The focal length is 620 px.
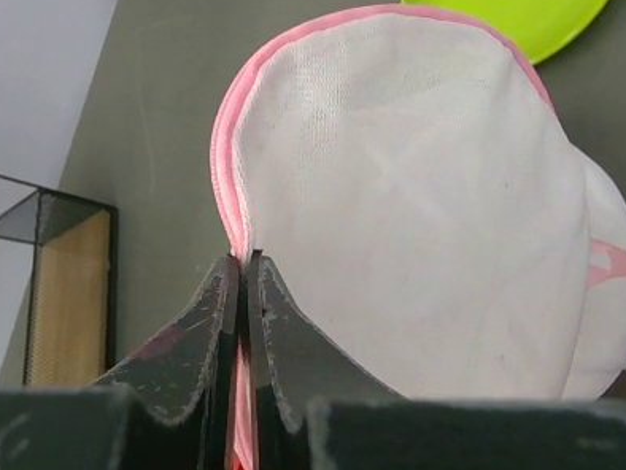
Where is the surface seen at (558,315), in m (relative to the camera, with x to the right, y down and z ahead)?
(0.071, 0.023, 0.189)

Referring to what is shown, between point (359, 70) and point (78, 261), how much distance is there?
0.608 m

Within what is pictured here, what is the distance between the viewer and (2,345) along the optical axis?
2.841 feet

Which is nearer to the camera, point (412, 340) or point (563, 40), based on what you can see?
point (412, 340)

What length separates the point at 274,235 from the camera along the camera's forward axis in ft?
0.482

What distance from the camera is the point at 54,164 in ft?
2.807

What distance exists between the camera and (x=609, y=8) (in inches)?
14.20

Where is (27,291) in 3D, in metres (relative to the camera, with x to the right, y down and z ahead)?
(-0.399, 0.079, 0.847)

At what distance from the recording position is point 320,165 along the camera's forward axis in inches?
6.01

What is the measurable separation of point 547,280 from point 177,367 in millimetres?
132

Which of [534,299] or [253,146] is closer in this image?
[253,146]

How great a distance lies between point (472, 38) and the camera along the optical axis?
16.7 cm

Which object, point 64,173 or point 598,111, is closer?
point 598,111

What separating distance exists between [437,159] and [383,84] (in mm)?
24

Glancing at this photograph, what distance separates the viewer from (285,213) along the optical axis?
148 mm

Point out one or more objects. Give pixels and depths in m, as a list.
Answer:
- laundry bag (421,211): 0.163 m

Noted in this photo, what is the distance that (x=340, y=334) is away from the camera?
15.6cm

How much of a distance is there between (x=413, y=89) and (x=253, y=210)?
0.179 feet
